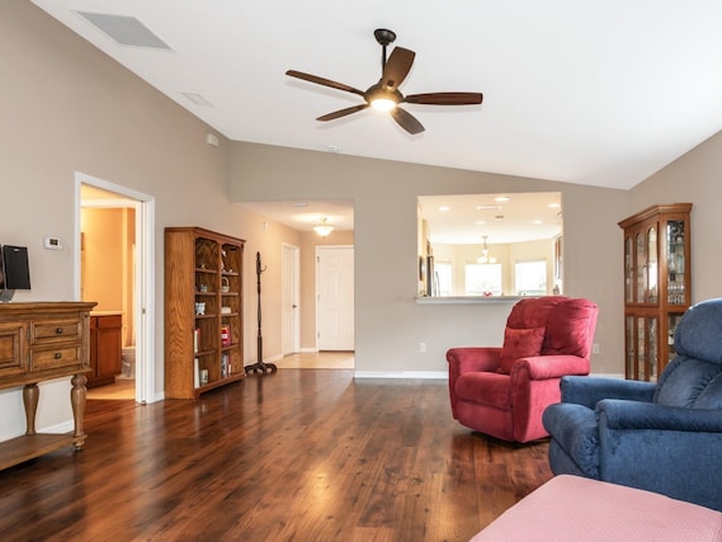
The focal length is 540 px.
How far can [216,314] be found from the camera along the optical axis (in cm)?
613

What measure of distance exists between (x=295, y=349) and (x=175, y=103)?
5258 mm

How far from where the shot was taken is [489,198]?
7.31 meters

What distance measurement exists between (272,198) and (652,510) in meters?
6.11

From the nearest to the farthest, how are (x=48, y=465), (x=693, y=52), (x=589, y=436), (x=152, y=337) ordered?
(x=589, y=436) < (x=693, y=52) < (x=48, y=465) < (x=152, y=337)

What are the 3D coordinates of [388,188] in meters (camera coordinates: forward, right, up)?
(6.81, 0.35, 1.05)

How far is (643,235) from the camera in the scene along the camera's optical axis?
16.0 ft

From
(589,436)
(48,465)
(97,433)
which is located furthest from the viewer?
(97,433)

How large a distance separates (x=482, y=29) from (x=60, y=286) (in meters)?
3.59

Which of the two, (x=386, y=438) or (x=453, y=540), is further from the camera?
(x=386, y=438)

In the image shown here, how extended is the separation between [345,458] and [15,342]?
82.7 inches

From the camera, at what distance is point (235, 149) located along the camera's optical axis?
7.15 meters

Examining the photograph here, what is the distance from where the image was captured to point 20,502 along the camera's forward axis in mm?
2812

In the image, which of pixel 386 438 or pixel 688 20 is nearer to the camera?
pixel 688 20

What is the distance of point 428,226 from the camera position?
10.8m

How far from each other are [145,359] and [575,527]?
4776 millimetres

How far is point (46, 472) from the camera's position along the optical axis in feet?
10.8

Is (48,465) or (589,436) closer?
(589,436)

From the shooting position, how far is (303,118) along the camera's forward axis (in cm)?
571

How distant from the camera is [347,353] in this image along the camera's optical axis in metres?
9.87

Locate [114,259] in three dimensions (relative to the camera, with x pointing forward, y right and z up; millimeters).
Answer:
(7165, -3244, 150)

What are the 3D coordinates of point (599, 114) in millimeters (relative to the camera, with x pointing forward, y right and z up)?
(4089, 1832, 1198)

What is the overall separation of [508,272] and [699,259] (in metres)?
10.8
